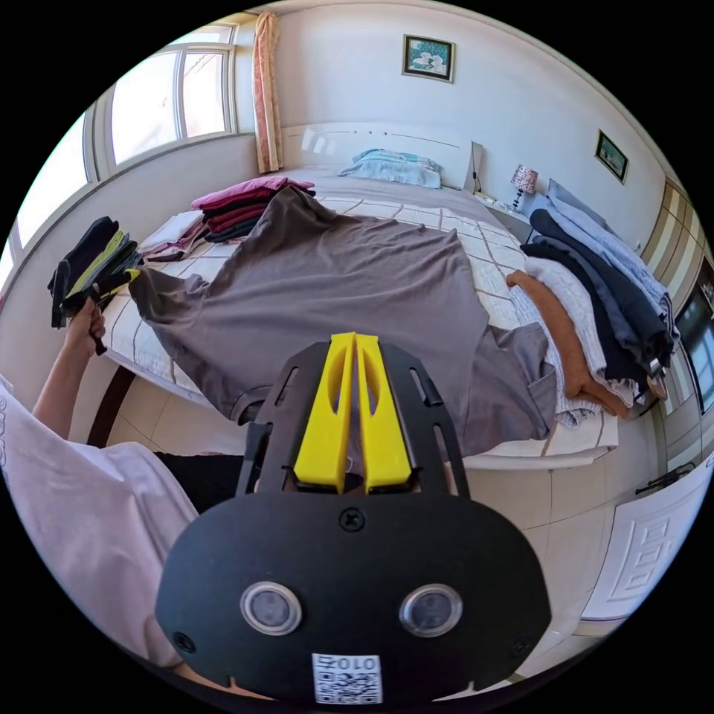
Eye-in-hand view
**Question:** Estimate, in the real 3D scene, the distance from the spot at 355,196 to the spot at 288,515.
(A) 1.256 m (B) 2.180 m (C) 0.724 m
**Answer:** A

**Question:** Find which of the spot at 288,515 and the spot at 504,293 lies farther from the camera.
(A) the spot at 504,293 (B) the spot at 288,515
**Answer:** A

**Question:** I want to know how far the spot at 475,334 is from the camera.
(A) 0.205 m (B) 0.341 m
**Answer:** B

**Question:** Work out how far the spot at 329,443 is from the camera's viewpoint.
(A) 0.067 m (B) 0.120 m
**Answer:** A

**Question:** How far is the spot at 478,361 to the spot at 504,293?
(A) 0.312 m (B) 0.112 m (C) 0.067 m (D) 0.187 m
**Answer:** A

